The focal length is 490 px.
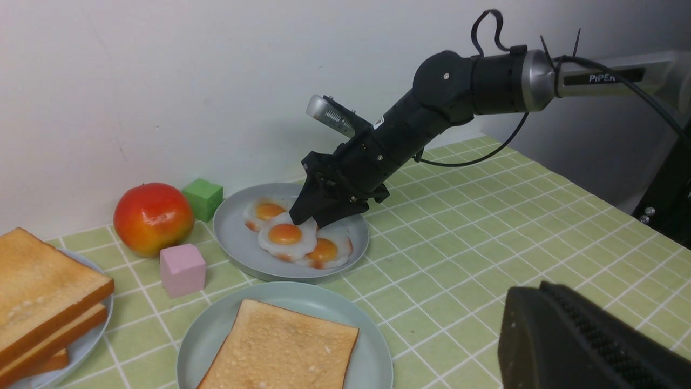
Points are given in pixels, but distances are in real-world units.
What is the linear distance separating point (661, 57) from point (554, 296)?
369mm

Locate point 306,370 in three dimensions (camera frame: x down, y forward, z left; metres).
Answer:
(0.147, 0.423, 0.037)

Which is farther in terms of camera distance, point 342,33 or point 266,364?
point 342,33

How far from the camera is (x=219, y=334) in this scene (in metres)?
0.457

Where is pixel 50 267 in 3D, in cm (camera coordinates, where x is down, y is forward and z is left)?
(5.8, 42.9, 26.1)

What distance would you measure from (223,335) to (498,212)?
456mm

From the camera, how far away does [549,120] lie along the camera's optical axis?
1119 mm

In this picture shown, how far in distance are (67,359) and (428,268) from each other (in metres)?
0.386

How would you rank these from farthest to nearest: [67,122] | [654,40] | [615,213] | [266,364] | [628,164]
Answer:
[628,164] > [654,40] > [615,213] > [67,122] > [266,364]

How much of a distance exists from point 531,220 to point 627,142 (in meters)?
0.982

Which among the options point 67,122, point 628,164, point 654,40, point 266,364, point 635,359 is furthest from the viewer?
point 628,164

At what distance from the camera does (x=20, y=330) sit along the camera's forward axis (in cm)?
36.9

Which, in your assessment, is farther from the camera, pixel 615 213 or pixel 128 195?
pixel 615 213

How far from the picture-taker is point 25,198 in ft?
1.628

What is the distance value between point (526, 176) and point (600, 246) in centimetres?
19.2

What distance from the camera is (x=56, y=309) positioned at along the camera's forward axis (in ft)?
1.291

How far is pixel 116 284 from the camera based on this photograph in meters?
0.494

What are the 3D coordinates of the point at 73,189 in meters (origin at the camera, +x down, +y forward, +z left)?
(-0.011, 0.524, 0.294)

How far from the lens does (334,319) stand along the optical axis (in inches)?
19.44

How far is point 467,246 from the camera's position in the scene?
2.130 feet

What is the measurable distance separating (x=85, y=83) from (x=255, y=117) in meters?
0.198

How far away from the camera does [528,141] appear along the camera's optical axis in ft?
3.629

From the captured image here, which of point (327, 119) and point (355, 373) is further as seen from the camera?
point (327, 119)
